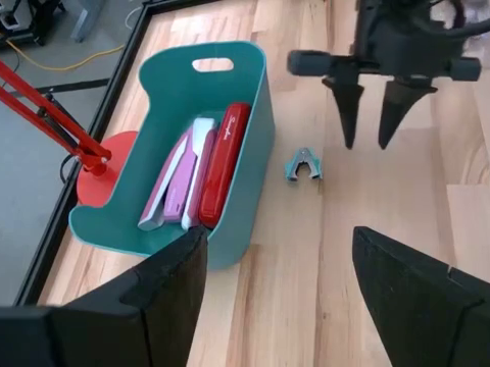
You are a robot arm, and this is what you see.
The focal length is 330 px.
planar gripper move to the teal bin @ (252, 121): 0.4 inches to the left, 0.1 inches up
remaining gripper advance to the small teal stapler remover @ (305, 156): 12.4 inches
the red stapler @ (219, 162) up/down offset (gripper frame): 2.2 inches down
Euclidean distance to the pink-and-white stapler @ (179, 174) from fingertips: 13.8 inches
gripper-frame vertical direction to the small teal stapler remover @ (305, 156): down
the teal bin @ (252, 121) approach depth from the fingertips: 9.8 inches
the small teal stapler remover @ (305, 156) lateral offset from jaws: 2.2 inches to the right
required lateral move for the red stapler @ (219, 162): left
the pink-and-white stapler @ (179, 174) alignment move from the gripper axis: 4.3 inches to the left, 3.2 inches down
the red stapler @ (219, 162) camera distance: 16.0 inches
